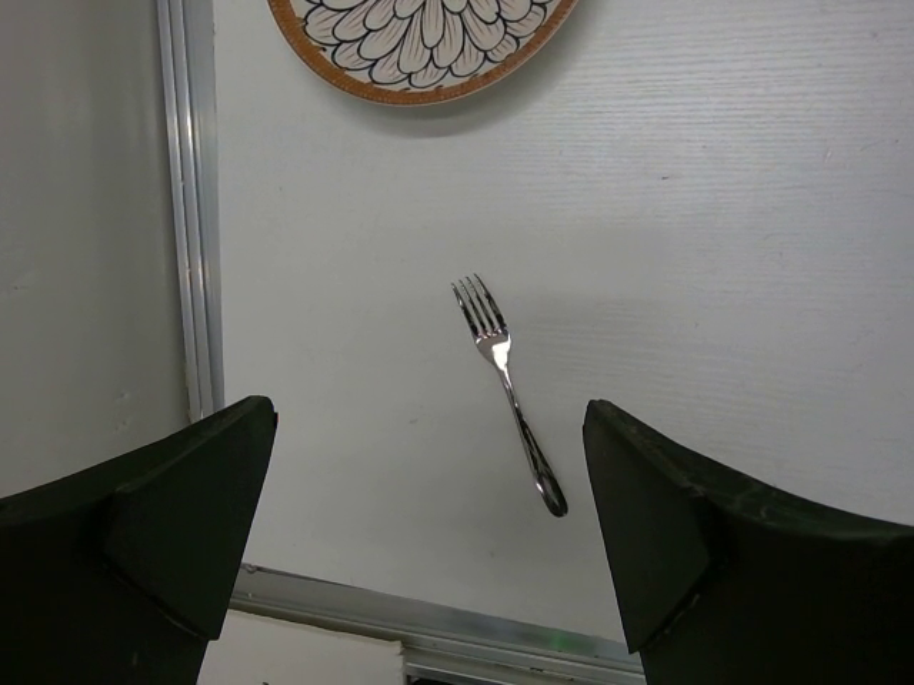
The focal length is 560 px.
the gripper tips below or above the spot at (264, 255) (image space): below
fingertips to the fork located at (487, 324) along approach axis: 15.8cm
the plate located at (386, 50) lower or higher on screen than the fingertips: higher
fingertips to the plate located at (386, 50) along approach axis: 28.1cm
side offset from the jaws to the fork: 3.1cm right
